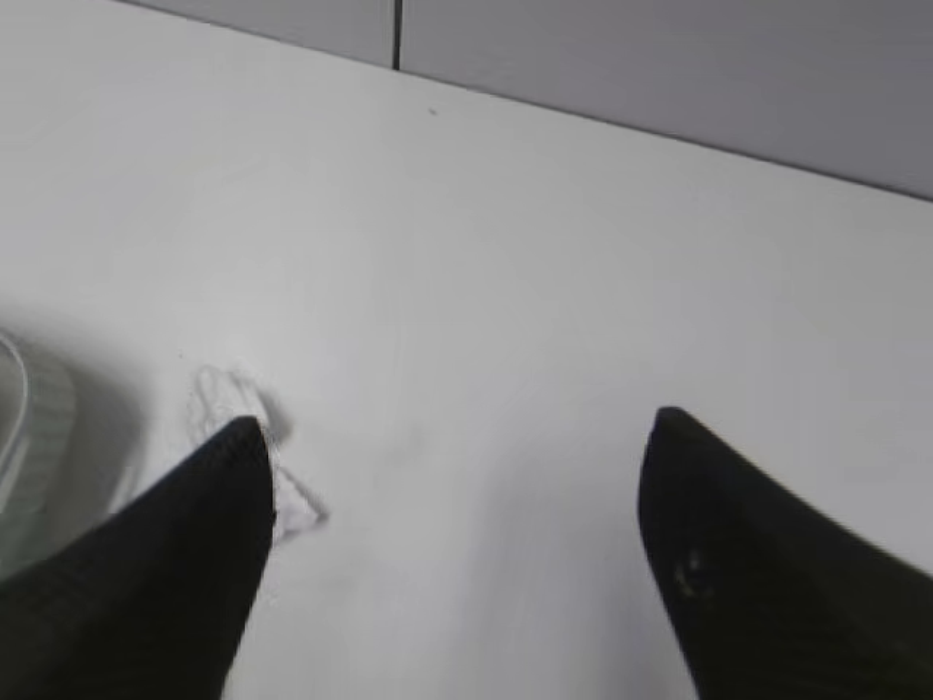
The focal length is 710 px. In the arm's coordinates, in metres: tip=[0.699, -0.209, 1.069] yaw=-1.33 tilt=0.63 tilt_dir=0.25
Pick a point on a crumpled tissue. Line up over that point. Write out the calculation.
Crumpled tissue: at (235, 401)
Going straight down, the gripper lands at: (455, 472)
Error right in the image: about -0.112 m
Error up in the image: about 0.036 m
Image right, in the arm's axes = (cos(yaw), sin(yaw)) = (cos(-1.33), sin(-1.33)) = (0.238, -0.971)
Image up, in the arm's axes = (-sin(yaw), cos(yaw)) = (0.971, 0.238)
Move = error right * image right + error up * image up = -0.112 * (0.238, -0.971) + 0.036 * (0.971, 0.238) = (0.008, 0.117) m
Target = tip + move = (0.699, -0.209) + (0.008, 0.117) = (0.707, -0.092) m
Length of the move = sqrt(0.008^2 + 0.117^2) = 0.117 m
Already lined up (within 0.02 m)? 0.117 >= 0.02, so no
